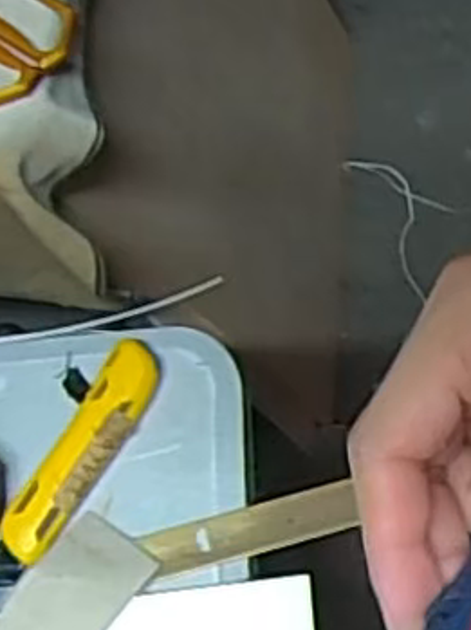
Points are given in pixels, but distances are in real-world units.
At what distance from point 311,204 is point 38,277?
61.0 centimetres

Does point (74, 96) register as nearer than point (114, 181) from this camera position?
Yes

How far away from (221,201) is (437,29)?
1.950 feet

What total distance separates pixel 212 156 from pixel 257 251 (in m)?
0.13

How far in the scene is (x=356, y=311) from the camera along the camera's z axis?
1.45 metres

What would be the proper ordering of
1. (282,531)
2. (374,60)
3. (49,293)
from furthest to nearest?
(374,60) → (49,293) → (282,531)

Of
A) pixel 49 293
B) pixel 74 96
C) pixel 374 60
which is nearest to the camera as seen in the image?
pixel 74 96

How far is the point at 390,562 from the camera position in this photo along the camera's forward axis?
0.26 m

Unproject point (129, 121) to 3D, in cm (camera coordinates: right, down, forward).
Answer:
(-9.3, -16.9, 96.3)

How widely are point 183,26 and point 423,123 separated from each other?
519 millimetres

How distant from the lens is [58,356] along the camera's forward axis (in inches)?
26.90

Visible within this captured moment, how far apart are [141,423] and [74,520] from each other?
0.06m

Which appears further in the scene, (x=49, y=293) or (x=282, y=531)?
(x=49, y=293)

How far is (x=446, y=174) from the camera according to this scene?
1.49 meters

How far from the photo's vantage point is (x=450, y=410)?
252mm

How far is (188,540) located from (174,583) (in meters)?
0.02

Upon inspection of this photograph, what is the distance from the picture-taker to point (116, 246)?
926 mm

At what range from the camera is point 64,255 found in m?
0.79

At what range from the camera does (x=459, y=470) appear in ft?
0.95

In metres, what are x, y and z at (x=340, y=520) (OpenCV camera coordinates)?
(0.058, 0.111, 0.621)

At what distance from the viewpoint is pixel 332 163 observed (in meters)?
1.47

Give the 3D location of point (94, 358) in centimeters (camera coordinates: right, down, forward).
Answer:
(-8.2, 2.4, 67.6)
